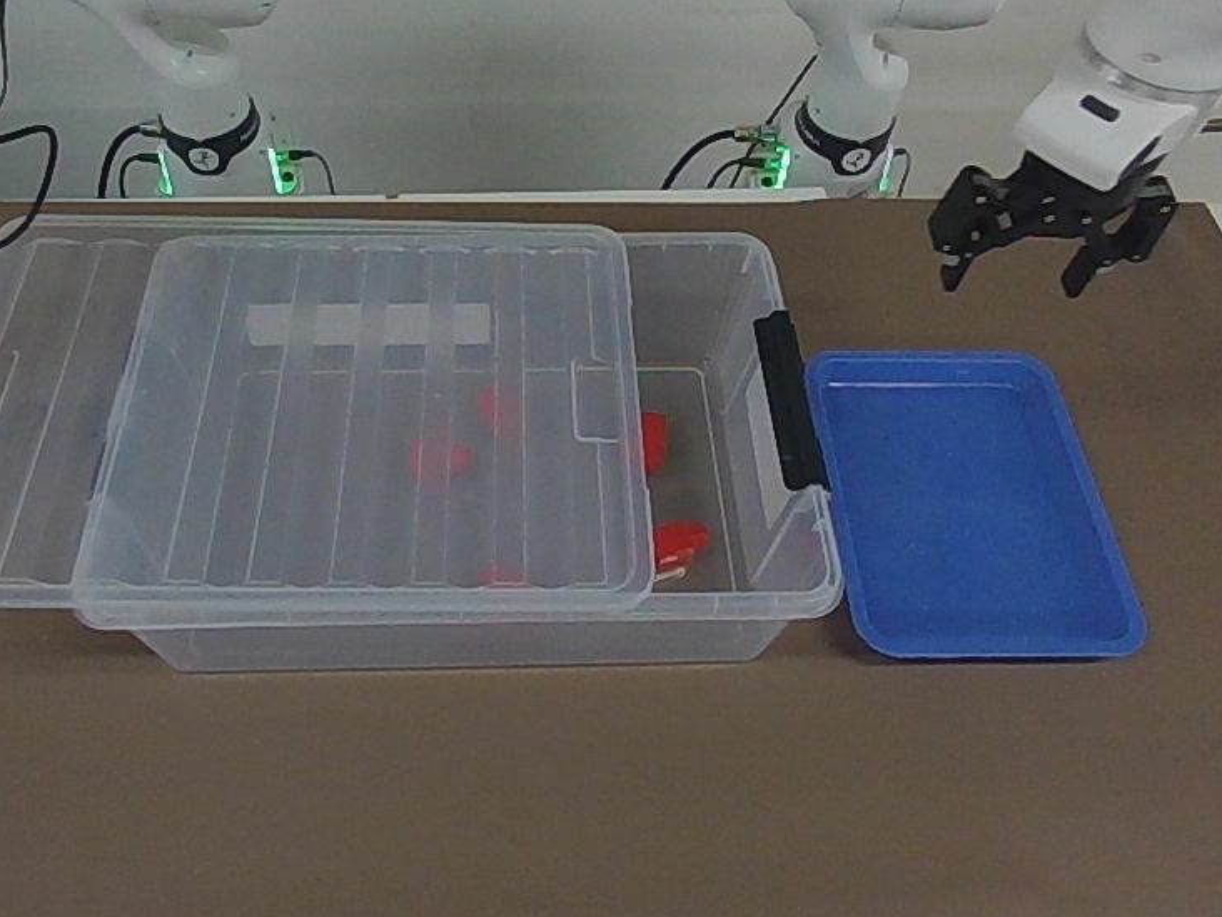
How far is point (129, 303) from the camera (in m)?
0.908
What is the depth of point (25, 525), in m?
0.776
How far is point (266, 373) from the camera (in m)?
0.868
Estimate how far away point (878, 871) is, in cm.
81.4
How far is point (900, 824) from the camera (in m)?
0.838
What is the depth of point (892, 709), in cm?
89.3
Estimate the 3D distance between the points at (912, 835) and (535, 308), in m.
0.540
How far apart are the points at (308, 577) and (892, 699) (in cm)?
51.8
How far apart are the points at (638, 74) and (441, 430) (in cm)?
121.7
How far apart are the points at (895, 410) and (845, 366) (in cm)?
6.8
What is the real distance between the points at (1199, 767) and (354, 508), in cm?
74.2
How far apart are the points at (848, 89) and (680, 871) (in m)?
0.902
